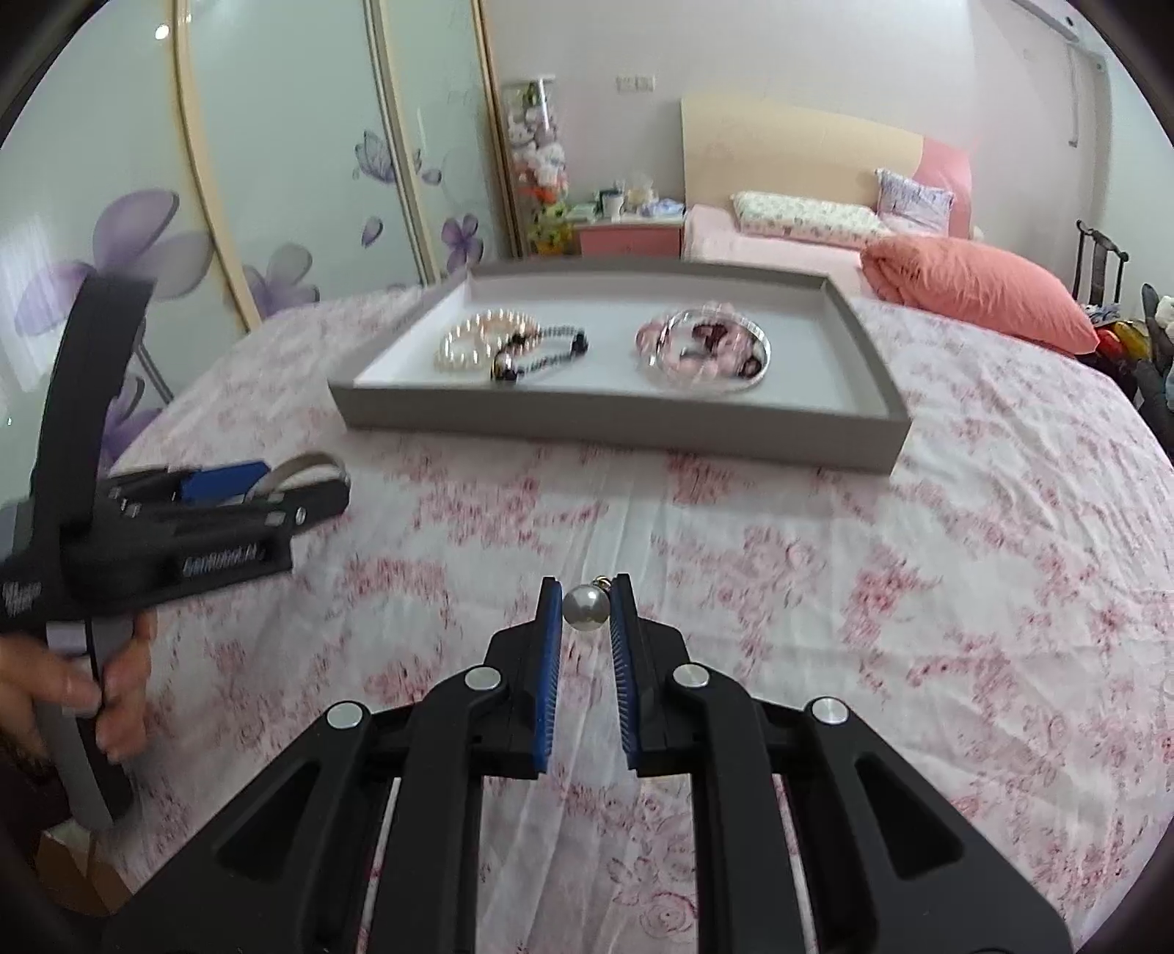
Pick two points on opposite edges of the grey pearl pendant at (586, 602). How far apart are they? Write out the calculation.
Real size ≈ 1.3 cm
Edge pixels: (585, 631), (587, 584)
Size in pixels = √((587 - 585)² + (631 - 584)²) = 47 px
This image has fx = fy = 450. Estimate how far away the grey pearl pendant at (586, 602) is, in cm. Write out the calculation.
Distance = focal length × real size / size in pixels = 450 × 1.3 / 47 = 12.4 cm
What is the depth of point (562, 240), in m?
1.880
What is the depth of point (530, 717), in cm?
6.5
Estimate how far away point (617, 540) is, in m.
0.185
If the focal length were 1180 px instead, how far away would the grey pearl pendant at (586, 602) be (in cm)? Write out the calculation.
Distance = focal length × real size / size in pixels = 1180 × 1.3 / 47 = 32.6 cm
